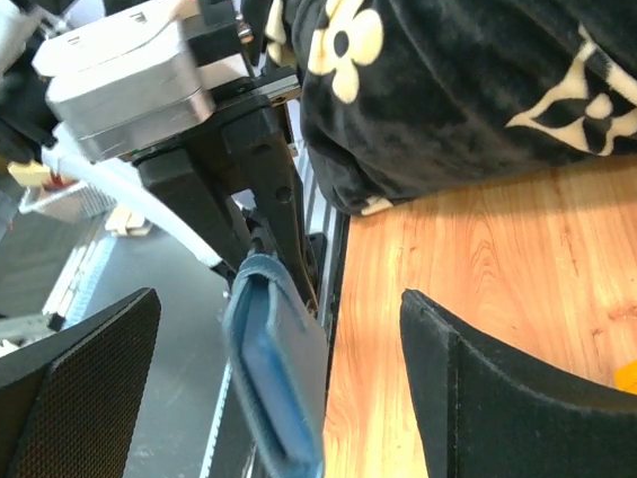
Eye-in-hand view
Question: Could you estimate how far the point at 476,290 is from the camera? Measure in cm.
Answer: 50.7cm

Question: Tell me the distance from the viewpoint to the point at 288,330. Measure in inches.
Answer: 7.5in

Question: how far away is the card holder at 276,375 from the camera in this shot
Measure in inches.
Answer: 6.9in

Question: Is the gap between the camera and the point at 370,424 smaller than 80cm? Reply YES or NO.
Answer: YES

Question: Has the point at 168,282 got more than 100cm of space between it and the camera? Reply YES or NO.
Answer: NO

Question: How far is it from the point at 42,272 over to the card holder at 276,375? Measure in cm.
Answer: 290.1cm

